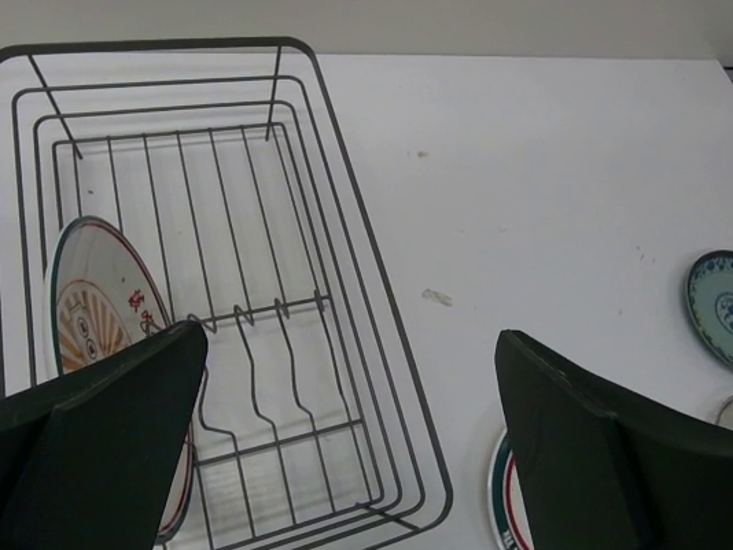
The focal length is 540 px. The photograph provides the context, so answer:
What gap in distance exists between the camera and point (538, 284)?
0.552 m

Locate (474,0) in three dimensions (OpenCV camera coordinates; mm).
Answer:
(118, -302, 588)

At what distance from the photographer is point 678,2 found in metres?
0.658

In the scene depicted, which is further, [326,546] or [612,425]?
[326,546]

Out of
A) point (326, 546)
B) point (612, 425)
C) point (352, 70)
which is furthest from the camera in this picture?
point (352, 70)

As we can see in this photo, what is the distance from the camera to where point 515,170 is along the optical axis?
608mm

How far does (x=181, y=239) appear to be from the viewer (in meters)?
0.486

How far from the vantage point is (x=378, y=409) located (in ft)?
1.517

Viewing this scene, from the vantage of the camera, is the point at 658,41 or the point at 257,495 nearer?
the point at 257,495

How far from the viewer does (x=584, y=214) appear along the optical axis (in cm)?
60.5

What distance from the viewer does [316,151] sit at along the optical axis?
0.558 m

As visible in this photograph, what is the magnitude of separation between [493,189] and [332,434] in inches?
12.40

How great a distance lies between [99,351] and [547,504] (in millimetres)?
291

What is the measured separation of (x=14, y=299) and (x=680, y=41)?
2.782 ft

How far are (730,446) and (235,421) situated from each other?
40.8cm

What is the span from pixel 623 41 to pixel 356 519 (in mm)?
674

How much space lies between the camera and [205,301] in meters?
0.468

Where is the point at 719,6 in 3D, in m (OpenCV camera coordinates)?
(0.453, -0.345, 0.682)

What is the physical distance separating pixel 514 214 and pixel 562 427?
509mm

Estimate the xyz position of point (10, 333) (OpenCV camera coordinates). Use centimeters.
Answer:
(-28.0, 4.6, 42.1)

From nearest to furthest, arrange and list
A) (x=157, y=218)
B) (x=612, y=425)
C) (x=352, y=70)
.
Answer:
(x=612, y=425) → (x=157, y=218) → (x=352, y=70)

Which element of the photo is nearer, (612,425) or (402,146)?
(612,425)

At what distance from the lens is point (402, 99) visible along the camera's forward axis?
2.015ft
